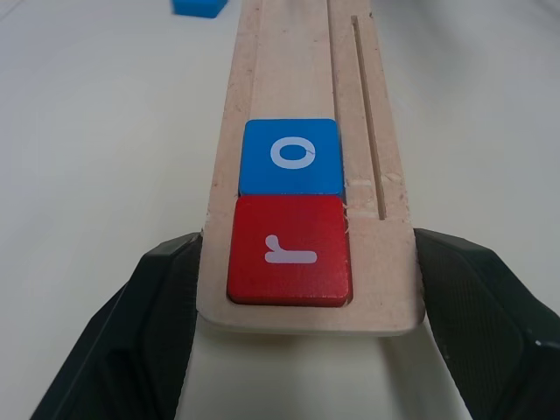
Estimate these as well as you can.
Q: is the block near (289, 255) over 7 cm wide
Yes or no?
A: no
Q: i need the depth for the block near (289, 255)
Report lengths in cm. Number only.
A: 8.9
